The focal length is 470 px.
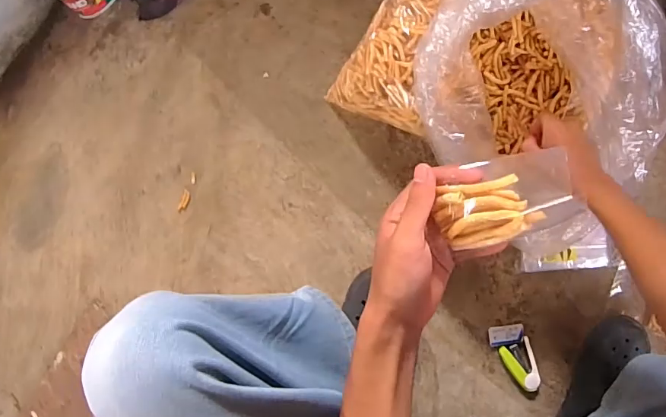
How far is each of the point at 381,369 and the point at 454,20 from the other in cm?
36.2

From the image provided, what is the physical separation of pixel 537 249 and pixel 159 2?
0.888 m

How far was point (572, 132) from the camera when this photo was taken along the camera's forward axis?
497mm

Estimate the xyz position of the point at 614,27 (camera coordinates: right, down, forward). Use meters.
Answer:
(0.377, -0.241, 0.512)

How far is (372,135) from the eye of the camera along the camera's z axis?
30.38 inches

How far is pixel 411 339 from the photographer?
0.357 meters

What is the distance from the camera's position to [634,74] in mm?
464

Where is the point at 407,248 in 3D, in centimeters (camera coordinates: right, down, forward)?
(5.3, 2.9, 33.1)

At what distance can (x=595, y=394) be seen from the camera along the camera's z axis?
56.3 cm

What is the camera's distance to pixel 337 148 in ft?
2.551

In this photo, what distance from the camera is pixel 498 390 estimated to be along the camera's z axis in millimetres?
673

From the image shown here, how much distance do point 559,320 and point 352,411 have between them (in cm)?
45.6

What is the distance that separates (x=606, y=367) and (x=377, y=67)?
1.814 feet

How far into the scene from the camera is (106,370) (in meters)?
0.272

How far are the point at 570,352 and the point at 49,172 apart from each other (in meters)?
1.100

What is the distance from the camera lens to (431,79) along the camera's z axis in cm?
50.6

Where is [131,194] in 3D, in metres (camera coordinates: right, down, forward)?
(-0.405, -0.019, 0.873)
